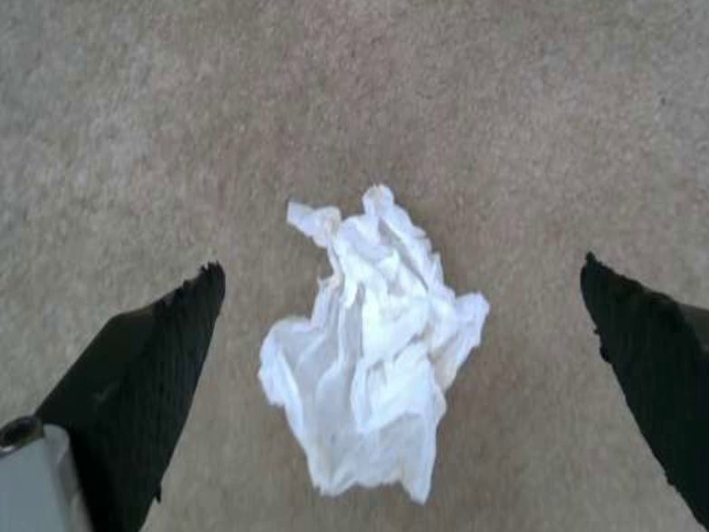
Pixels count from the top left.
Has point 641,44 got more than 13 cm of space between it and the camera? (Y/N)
Y
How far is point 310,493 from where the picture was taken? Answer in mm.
about 222 mm
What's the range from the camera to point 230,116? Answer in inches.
about 10.4 in
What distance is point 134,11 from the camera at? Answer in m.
about 0.295 m
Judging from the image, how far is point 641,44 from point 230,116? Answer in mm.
about 222 mm
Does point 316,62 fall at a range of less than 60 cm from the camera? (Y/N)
Y
